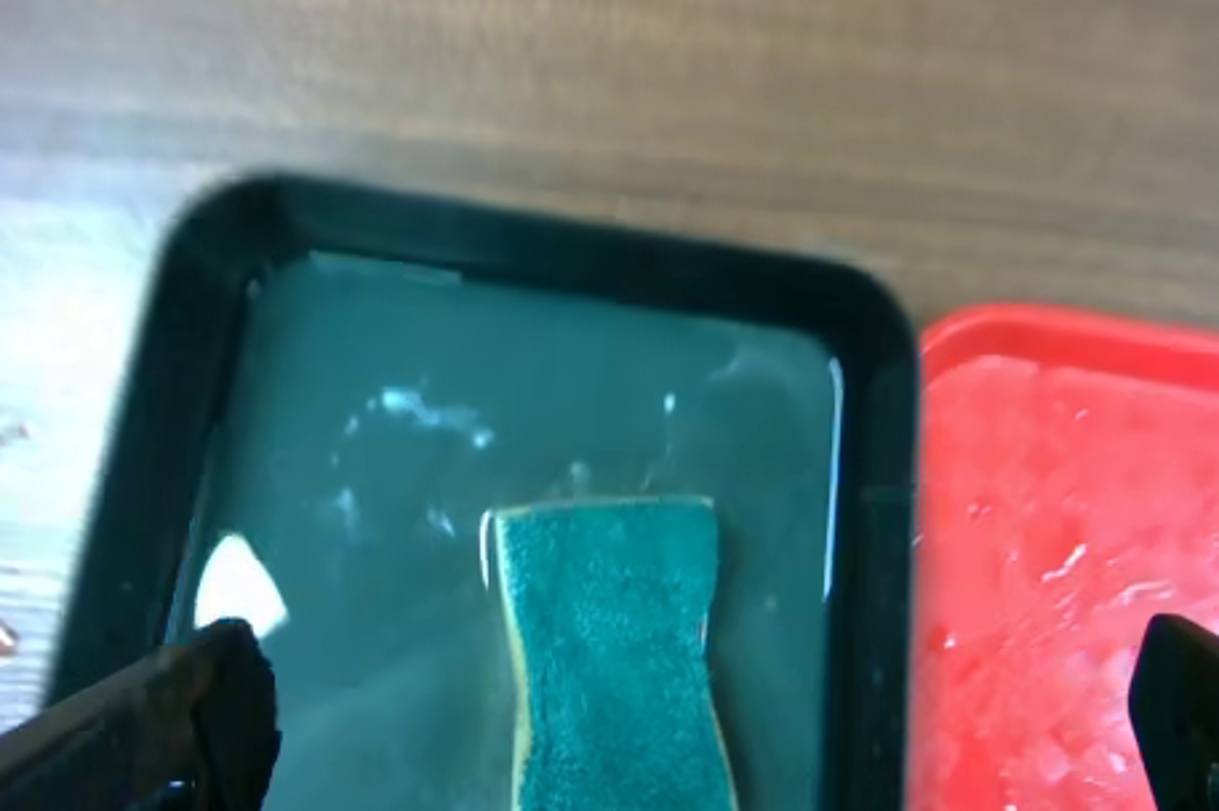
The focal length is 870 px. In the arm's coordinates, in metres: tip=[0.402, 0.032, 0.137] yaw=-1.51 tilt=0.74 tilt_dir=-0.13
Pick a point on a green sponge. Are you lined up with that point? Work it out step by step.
Green sponge: at (609, 652)
Going straight down, the gripper lands at: (614, 629)
Offset right in the picture ≈ 0.000 m
Offset up in the picture ≈ -0.005 m
Picture right, in the arm's axes = (cos(yaw), sin(yaw)) = (cos(-1.51), sin(-1.51)) = (0.061, -0.998)
Picture up, in the arm's axes = (-sin(yaw), cos(yaw)) = (0.998, 0.061)
Move = offset right × picture right + offset up × picture up = 0.000 × (0.061, -0.998) + (-0.005) × (0.998, 0.061) = (-0.005, 0.000) m
New position = tip + move = (0.402, 0.032) + (-0.005, 0.000) = (0.397, 0.032) m
Length of the move = √((-0.005)² + 0.000²) = 0.005 m
Lined up (within 0.02 m)? 0.005 < 0.02, so yes
